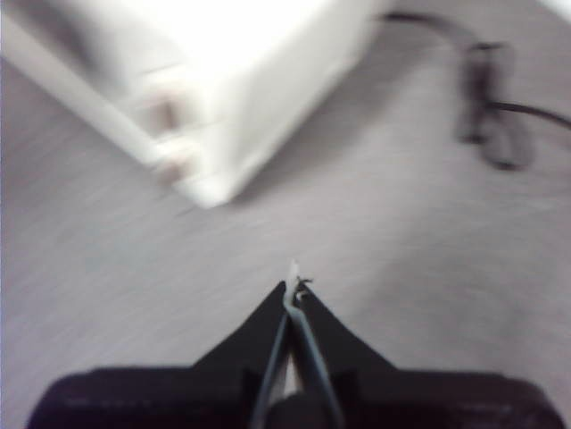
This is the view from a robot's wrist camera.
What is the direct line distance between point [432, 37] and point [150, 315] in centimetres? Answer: ~43.0 centimeters
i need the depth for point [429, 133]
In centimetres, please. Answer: ~43.6 centimeters
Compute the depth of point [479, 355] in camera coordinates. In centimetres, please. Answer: ~36.9 centimeters
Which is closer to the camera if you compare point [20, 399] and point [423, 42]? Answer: Point [20, 399]
